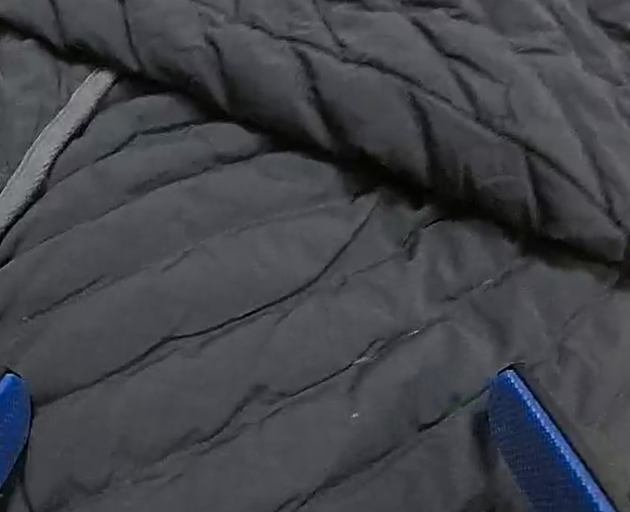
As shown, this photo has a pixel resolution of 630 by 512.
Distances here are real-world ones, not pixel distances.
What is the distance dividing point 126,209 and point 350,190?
0.061 metres

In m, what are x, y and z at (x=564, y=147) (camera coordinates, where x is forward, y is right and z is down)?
(0.140, 0.067, -0.027)

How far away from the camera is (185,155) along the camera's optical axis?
0.517ft

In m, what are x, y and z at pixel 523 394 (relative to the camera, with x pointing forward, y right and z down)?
(0.104, 0.040, 0.027)

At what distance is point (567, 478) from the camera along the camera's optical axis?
0.082 metres

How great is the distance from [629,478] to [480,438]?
49 millimetres

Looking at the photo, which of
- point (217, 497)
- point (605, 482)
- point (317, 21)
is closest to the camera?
point (605, 482)

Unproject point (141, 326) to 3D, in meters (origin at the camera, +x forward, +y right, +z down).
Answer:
(0.126, -0.039, 0.016)

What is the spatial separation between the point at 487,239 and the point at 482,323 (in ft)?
0.080

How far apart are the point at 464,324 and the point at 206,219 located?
2.78 inches

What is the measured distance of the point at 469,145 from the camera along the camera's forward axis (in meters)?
0.144

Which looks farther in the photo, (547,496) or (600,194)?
(600,194)

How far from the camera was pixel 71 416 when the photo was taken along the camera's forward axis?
11.3 centimetres

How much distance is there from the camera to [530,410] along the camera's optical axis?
99mm

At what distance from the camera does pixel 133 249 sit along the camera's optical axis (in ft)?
0.451

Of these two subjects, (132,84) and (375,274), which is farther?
(132,84)

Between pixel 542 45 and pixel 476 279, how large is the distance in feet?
0.240

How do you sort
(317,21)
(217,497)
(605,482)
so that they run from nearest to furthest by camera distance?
(605,482), (217,497), (317,21)

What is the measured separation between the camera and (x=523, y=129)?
0.141 m

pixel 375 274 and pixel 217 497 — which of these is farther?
pixel 375 274

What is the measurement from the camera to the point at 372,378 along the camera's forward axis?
0.127 m

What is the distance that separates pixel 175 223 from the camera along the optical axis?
14.3 centimetres

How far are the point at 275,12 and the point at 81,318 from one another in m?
0.106
